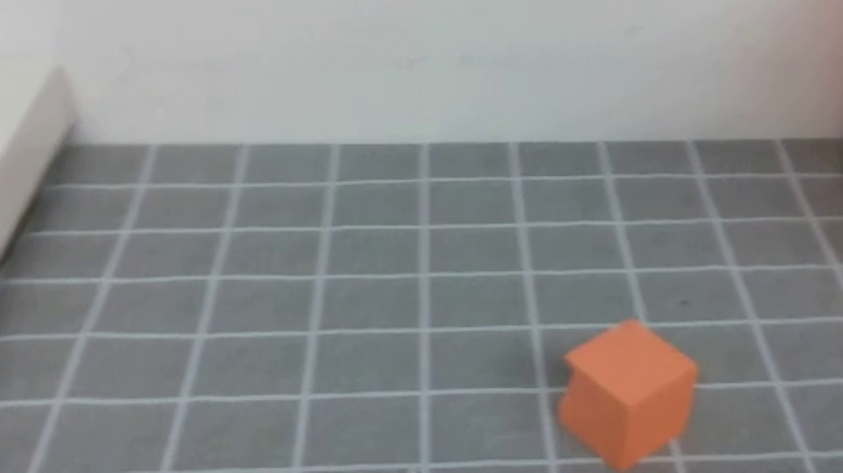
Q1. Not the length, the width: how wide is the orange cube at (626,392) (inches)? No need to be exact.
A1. 2 in

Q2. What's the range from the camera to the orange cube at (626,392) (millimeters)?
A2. 386 mm

